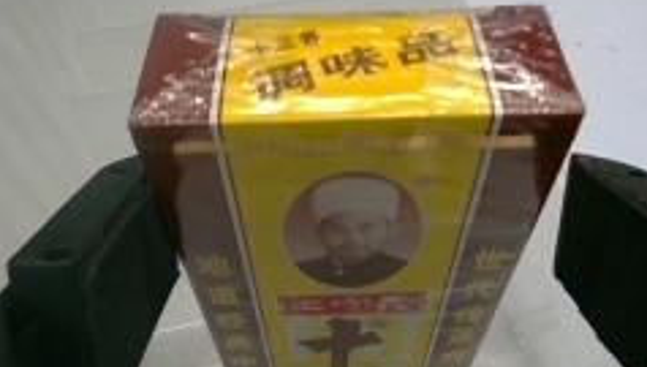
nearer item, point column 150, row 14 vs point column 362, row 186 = Point column 362, row 186.
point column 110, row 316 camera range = 7 centimeters.
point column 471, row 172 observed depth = 8 centimeters.
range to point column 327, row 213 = 9 centimeters.
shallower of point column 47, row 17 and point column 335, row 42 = Point column 335, row 42.
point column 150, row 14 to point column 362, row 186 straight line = 19 centimeters.
